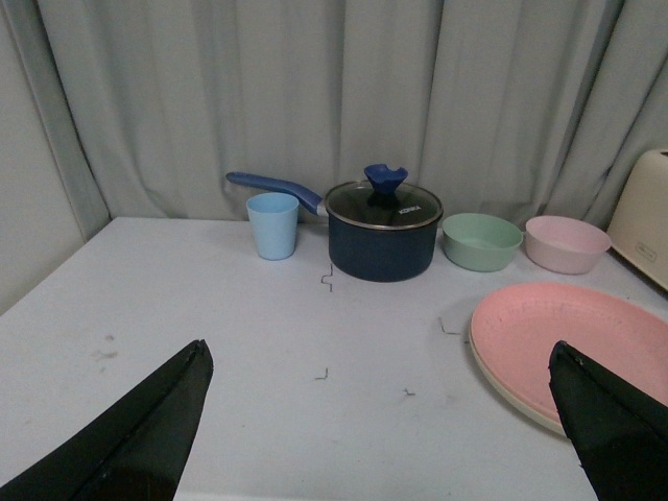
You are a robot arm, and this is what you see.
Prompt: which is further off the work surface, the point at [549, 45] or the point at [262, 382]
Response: The point at [549, 45]

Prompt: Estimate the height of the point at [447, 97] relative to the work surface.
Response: 224 mm

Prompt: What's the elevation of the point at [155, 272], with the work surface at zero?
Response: 0 mm

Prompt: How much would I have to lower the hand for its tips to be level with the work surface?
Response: 260 mm

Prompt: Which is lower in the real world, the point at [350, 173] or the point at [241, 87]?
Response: The point at [350, 173]

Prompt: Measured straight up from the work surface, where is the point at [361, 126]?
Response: 179 mm

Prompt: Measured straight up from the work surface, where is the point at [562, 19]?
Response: 322 mm

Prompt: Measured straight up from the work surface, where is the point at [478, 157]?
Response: 135 mm

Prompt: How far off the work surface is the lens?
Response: 330 mm

